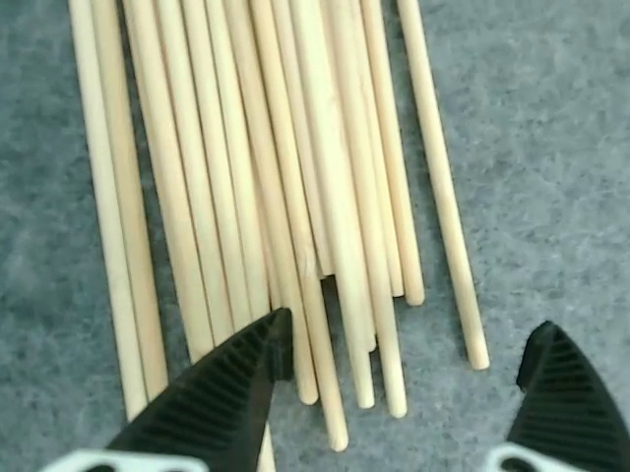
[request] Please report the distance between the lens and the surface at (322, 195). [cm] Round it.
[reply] Approximately 12 centimeters.
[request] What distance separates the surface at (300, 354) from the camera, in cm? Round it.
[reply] The camera is 12 centimeters from the surface at (300, 354).
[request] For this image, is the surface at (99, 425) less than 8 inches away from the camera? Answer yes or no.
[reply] yes
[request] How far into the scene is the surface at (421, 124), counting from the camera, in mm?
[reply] 126 millimeters, roughly.
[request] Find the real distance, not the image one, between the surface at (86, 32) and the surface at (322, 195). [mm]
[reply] It comes to 73 millimeters.
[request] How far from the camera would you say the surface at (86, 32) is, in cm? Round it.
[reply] Depth: 11 centimeters.
